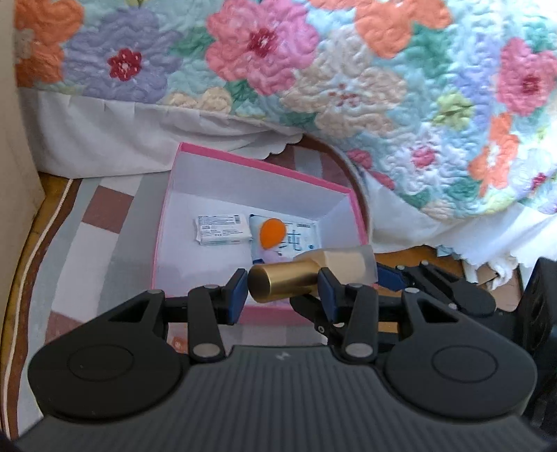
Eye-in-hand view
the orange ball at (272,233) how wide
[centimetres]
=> 3.9 cm
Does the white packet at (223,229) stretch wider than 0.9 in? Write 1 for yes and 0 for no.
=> 1
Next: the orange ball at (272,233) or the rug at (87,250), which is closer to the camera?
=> The rug
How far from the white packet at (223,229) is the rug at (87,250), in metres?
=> 0.197 m
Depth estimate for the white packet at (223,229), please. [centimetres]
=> 36.1 cm
